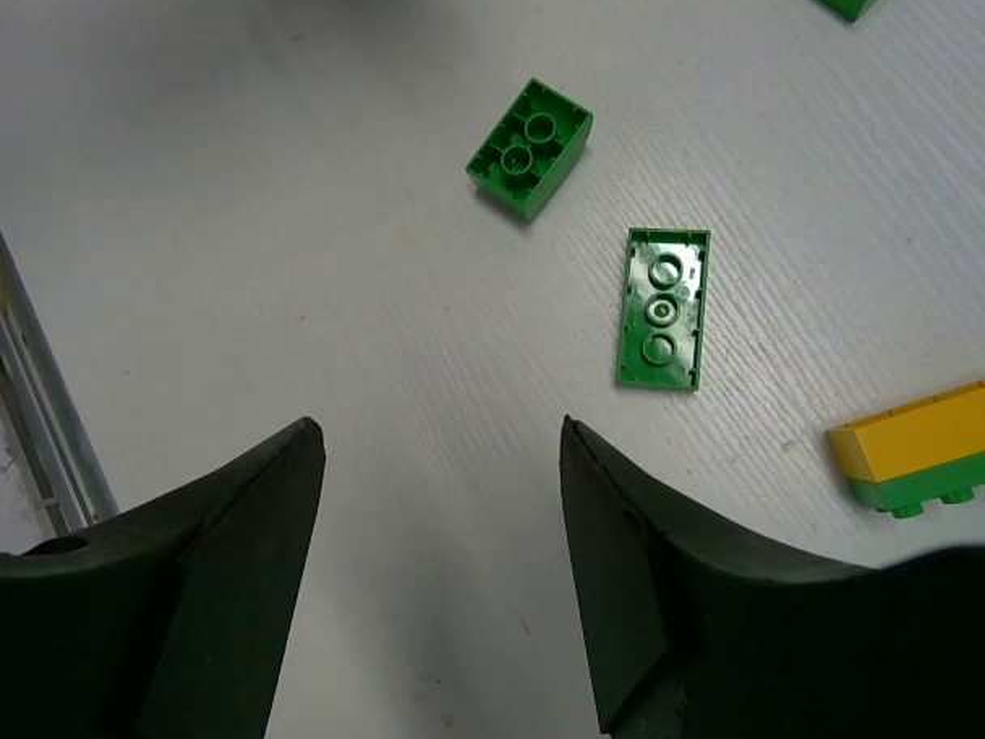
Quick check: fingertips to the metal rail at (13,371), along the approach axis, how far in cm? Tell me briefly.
Looks like 13.1 centimeters.
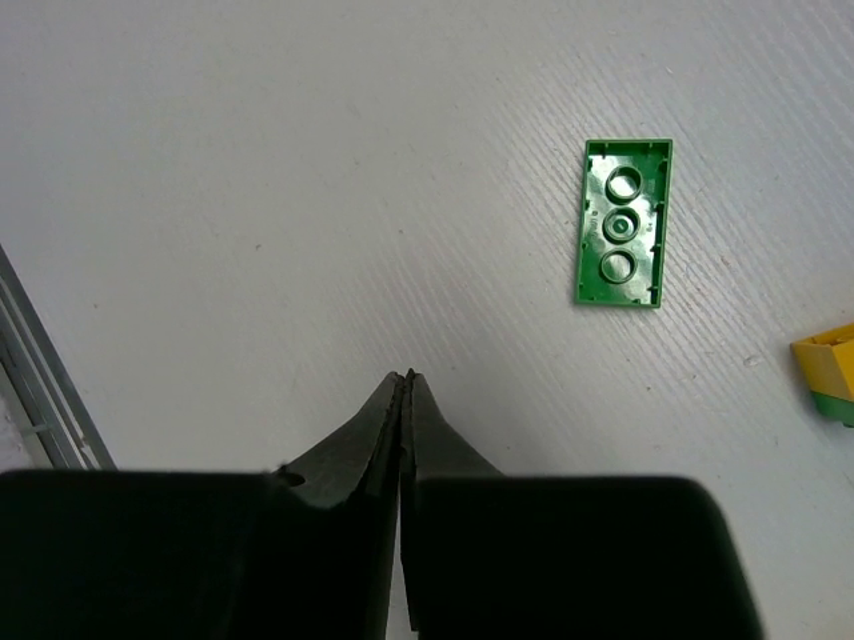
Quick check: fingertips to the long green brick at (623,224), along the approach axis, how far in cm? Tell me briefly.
Looks like 8.1 centimeters.
